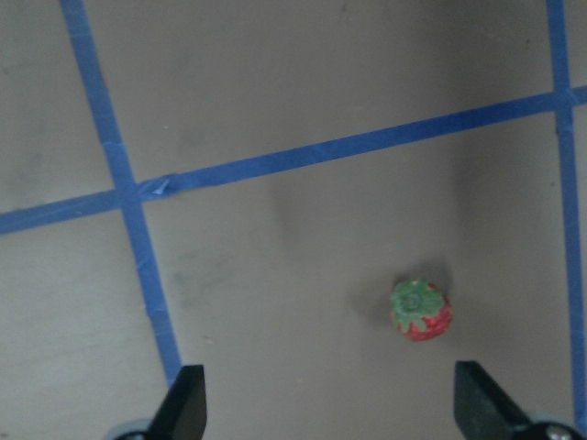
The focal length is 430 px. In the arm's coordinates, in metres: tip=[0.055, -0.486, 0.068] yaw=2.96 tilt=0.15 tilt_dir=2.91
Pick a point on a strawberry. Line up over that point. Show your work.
Strawberry: at (420, 306)
Spot straight below the gripper: (299, 312)
Error right in the picture ≈ 0.059 m
Error up in the picture ≈ 0.008 m
Picture right, in the arm's axes = (cos(yaw), sin(yaw)) = (cos(2.96), sin(2.96)) = (-0.984, 0.181)
Picture up, in the arm's axes = (-sin(yaw), cos(yaw)) = (-0.181, -0.984)
Move = error right · picture right + error up · picture up = 0.059 · (-0.984, 0.181) + 0.008 · (-0.181, -0.984) = (-0.060, 0.003) m
Target = tip + move = (0.055, -0.486) + (-0.060, 0.003) = (-0.005, -0.483) m
Distance to move = √((-0.060)² + 0.003²) = 0.060 m
Lined up before moving (within 0.02 m)? 0.060 ≥ 0.02, so no
